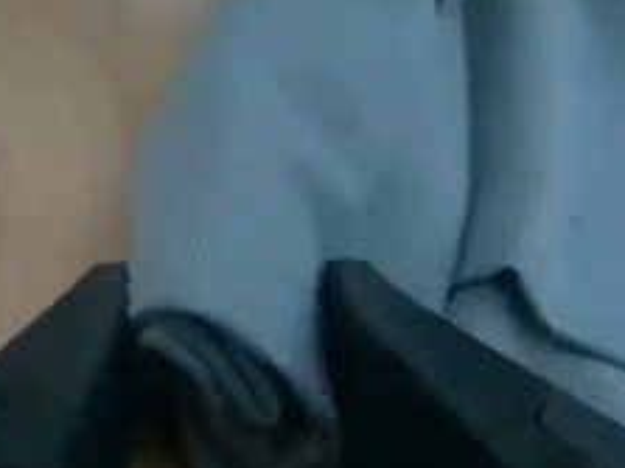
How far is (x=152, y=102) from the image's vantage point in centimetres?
12.7

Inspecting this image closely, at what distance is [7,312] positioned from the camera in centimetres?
9.4

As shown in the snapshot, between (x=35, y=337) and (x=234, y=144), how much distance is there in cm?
4.5

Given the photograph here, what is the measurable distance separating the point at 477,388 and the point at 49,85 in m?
0.07

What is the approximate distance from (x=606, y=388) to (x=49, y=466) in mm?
84

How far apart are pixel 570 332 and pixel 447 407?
0.186 feet

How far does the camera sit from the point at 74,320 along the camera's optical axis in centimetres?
8.4

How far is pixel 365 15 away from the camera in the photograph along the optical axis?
14.4cm

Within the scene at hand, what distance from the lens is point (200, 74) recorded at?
12.5cm

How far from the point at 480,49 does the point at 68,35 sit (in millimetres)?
71

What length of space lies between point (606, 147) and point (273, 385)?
7.4 cm

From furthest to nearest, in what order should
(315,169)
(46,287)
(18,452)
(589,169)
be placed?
(589,169), (315,169), (46,287), (18,452)

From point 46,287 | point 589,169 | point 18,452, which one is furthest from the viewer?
point 589,169

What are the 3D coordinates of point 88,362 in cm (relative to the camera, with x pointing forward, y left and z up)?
(7.6, 1.9, -1.1)

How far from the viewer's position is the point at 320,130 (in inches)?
4.99

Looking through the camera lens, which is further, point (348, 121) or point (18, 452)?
point (348, 121)

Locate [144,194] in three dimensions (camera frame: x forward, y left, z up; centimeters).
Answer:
(11.0, 2.1, 0.5)

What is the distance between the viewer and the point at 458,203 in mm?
137

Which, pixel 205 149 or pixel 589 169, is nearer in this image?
pixel 205 149

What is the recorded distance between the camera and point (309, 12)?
0.454 ft

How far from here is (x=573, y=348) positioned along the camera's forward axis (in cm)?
12.8

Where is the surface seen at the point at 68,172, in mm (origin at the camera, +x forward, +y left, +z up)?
(107, 29, 7)
